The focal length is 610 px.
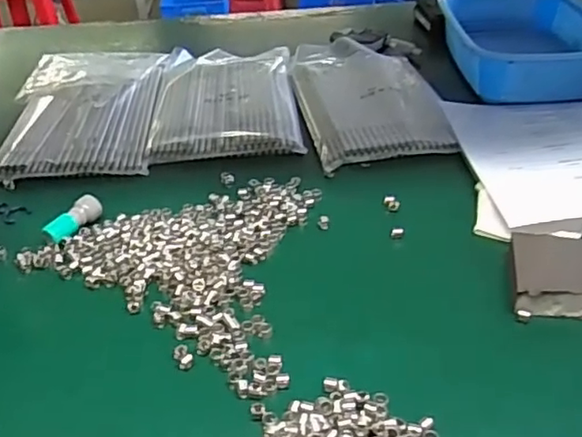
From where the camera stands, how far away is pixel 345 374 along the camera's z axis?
476 mm

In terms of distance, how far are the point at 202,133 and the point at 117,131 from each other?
10.7cm

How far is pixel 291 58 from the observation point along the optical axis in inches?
37.30

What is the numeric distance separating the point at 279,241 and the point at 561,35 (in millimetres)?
676

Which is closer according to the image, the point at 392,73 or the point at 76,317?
the point at 76,317

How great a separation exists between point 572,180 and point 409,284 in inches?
8.53

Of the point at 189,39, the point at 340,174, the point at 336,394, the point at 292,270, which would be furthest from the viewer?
the point at 189,39

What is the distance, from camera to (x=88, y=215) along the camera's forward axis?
24.29 inches

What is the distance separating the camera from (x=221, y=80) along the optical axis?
2.902 ft

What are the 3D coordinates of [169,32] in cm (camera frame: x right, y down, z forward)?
(-22.7, -34.8, 116.1)

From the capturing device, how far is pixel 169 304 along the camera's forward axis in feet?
1.674

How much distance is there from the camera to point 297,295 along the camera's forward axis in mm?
538

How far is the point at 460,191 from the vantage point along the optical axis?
64.5 cm

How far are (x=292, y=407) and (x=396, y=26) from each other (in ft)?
3.016

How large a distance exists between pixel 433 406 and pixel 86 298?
30.4 centimetres

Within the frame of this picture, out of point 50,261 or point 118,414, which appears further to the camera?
point 50,261

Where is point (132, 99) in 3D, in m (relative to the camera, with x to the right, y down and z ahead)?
(-0.214, -0.161, 0.838)

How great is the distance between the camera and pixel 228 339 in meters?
0.476

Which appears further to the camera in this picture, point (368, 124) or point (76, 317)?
point (368, 124)

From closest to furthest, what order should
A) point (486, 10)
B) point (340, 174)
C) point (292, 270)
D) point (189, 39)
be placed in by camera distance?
point (292, 270) < point (340, 174) < point (486, 10) < point (189, 39)

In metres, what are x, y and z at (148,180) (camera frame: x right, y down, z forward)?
(-0.159, -0.042, 0.693)

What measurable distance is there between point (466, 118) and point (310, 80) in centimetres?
22.2

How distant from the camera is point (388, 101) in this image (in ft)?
2.602
